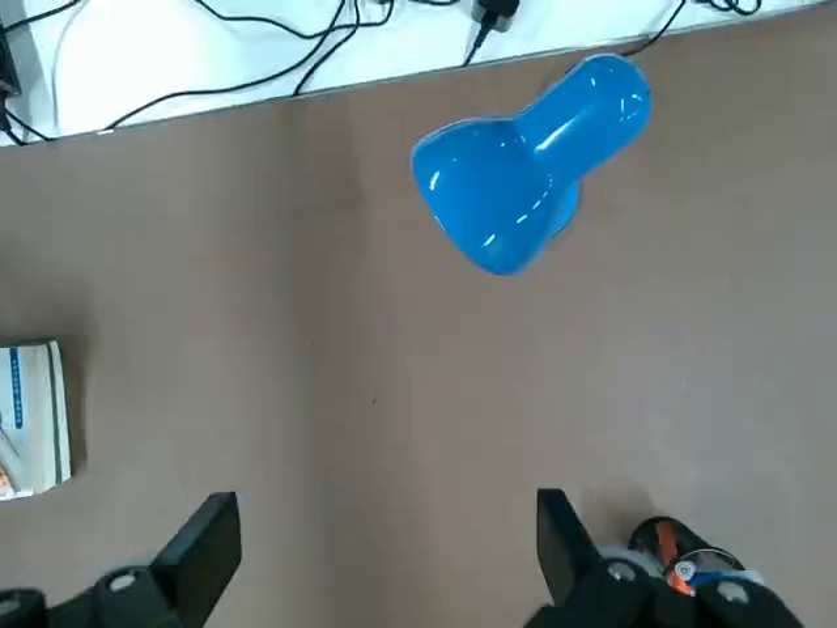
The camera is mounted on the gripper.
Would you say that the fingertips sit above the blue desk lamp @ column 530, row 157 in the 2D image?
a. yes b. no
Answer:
b.
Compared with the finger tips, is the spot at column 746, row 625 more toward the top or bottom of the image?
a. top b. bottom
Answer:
b.
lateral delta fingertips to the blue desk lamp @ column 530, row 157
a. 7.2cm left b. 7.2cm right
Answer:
b.
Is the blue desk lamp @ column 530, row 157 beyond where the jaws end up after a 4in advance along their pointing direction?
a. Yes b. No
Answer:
a.
